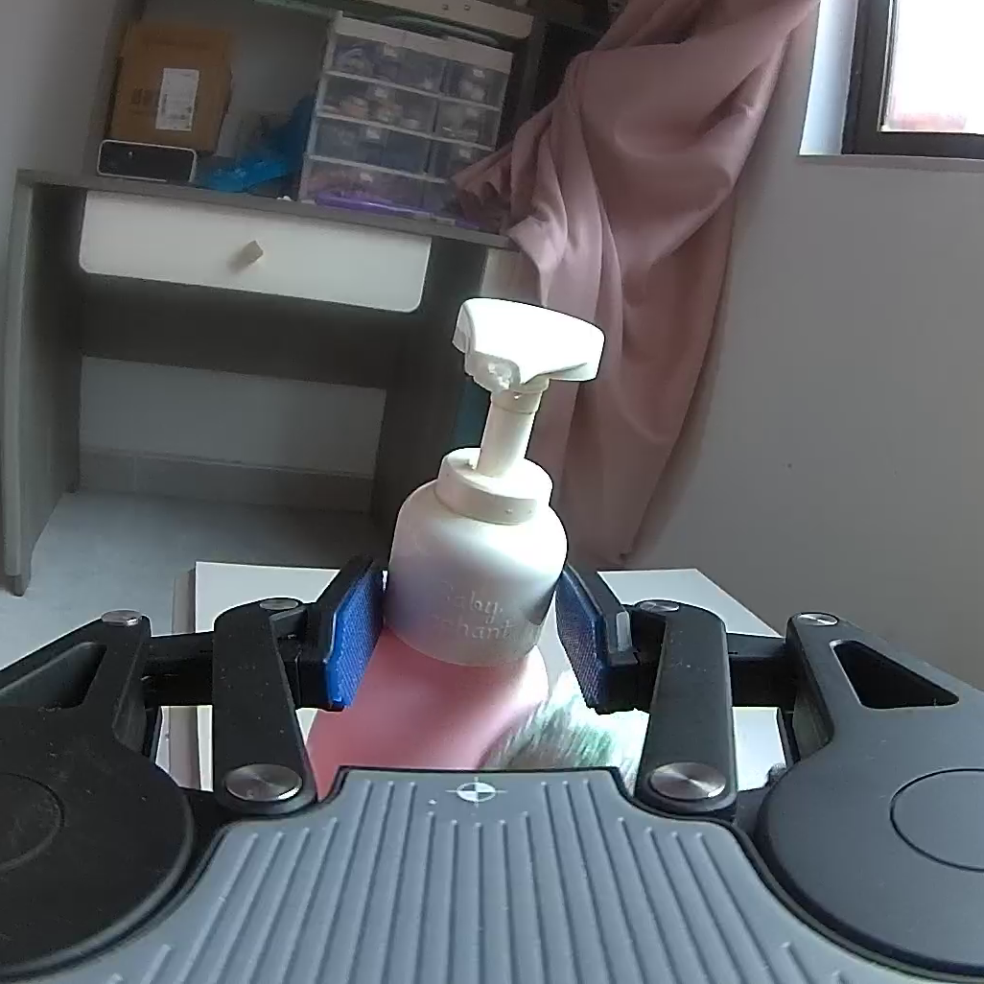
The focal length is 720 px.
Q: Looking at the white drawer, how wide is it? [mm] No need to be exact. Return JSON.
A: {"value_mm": 129}
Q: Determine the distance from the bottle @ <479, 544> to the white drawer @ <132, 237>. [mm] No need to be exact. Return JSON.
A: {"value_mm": 1101}
